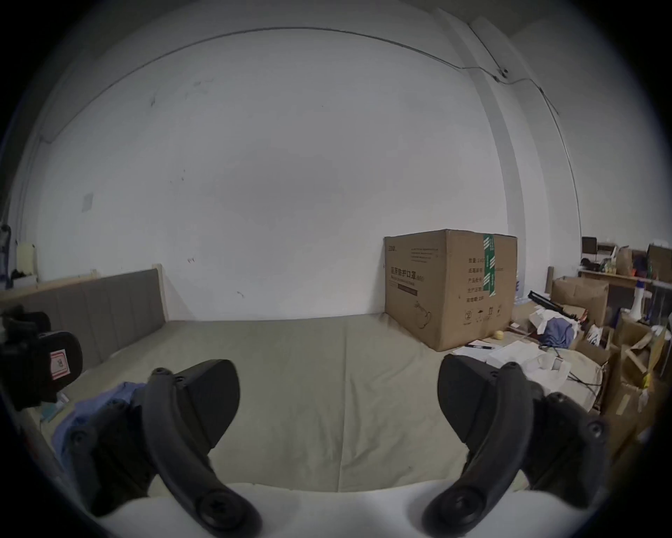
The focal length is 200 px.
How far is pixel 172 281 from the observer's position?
40.30 inches

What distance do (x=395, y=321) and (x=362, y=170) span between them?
96.1 cm

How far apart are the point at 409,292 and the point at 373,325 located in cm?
26.2

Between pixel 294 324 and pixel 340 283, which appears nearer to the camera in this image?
pixel 294 324

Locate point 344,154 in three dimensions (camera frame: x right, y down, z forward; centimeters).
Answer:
(5.4, -73.7, 114.8)

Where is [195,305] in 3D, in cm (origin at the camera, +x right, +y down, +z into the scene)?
(-90.5, 23.1, 106.8)

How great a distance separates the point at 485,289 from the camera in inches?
28.03

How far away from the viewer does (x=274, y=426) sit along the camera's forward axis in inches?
14.22

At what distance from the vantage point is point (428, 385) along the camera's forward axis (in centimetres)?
50.0

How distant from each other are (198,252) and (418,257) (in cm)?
125.0

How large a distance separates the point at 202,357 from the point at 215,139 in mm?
1297

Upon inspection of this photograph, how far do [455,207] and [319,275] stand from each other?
1171mm

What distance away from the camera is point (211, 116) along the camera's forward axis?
94.5 cm

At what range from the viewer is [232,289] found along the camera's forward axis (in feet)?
3.64

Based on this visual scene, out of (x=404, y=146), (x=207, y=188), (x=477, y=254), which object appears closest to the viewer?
(x=477, y=254)

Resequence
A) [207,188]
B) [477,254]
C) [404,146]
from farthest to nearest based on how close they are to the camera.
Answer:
[404,146], [207,188], [477,254]

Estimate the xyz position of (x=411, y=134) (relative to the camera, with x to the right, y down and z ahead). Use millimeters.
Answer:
(569, -1017, 1213)

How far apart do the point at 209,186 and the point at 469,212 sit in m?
1.92

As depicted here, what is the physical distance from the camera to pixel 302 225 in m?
1.15

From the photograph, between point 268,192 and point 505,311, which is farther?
point 268,192

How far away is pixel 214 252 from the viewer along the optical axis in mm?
1068

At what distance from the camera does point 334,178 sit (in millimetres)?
1154
